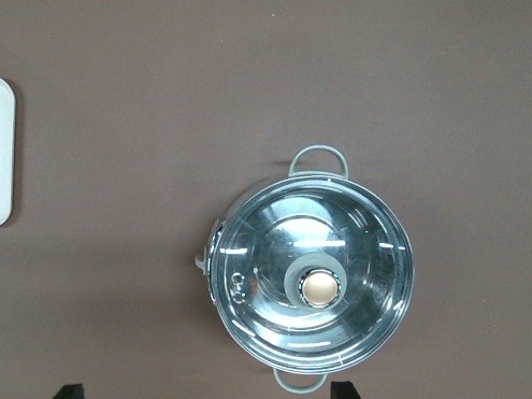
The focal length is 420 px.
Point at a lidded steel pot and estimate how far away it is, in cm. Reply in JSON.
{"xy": [314, 283], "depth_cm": 44.4}
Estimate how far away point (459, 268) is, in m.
0.626
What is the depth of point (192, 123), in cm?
60.5
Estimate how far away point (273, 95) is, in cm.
59.9
